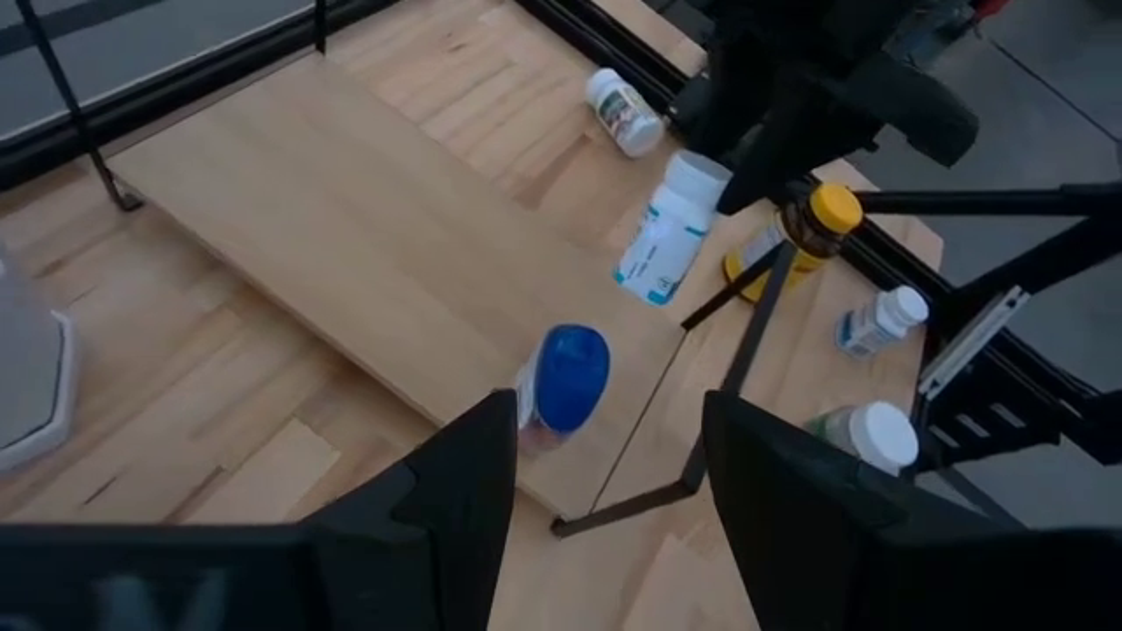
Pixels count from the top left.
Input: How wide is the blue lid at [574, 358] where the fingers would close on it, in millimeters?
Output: 40 mm
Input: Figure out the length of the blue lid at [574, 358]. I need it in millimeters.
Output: 63 mm
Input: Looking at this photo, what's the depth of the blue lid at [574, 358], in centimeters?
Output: 33 cm
